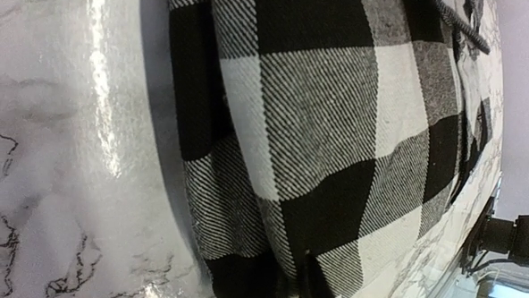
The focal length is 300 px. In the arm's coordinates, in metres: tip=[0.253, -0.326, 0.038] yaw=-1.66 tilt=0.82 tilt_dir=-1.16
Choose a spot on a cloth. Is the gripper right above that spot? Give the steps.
Cloth: at (334, 106)
Going straight down, the gripper lands at: (244, 238)
Gap right in the picture ≈ 0.001 m
Gap up in the picture ≈ 0.055 m
Picture right, in the arm's axes = (cos(yaw), sin(yaw)) = (cos(-1.66), sin(-1.66)) = (-0.089, -0.996)
Picture up, in the arm's axes = (-sin(yaw), cos(yaw)) = (0.996, -0.089)
Move = gap right × picture right + gap up × picture up = 0.001 × (-0.089, -0.996) + 0.055 × (0.996, -0.089) = (0.055, -0.006) m
Goal = tip + move = (0.253, -0.326) + (0.055, -0.006) = (0.308, -0.332) m
Length of the move = √(0.055² + (-0.006)²) = 0.055 m
Lined up (within 0.02 m)? 0.055 ≥ 0.02, so no
